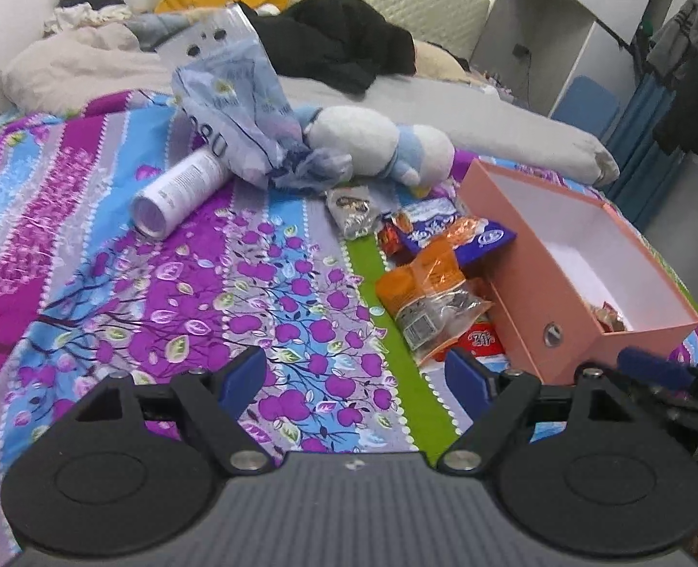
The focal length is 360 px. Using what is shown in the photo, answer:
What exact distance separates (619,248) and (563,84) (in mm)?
1752

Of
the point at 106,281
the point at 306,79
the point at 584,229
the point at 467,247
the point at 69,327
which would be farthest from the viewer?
the point at 306,79

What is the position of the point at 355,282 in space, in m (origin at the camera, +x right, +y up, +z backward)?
(0.007, 0.001, -0.401)

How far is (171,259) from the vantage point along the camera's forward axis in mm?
339

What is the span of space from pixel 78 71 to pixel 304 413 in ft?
2.453

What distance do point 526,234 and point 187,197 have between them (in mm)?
379

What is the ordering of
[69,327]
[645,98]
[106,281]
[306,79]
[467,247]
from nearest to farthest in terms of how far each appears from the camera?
[69,327], [106,281], [467,247], [306,79], [645,98]

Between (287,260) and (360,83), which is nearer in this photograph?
(287,260)

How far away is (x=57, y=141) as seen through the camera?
39.5cm

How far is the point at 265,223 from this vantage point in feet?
1.400

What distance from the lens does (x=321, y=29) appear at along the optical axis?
30.21 inches

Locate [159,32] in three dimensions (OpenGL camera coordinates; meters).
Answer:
(-0.524, 0.674, -0.708)

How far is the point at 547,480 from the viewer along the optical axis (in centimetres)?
5.0

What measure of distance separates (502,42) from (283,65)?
1.893 metres

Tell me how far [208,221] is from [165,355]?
0.618 feet

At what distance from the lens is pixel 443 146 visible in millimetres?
526

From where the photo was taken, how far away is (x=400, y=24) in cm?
159.2

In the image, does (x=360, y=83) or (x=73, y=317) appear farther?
(x=360, y=83)

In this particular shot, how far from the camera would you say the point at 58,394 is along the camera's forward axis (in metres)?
0.202

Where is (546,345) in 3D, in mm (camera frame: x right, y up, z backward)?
(199, -65, -325)

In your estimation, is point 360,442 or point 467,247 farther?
point 467,247

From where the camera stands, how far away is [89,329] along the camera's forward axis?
0.806 feet

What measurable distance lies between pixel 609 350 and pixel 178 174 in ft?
1.616
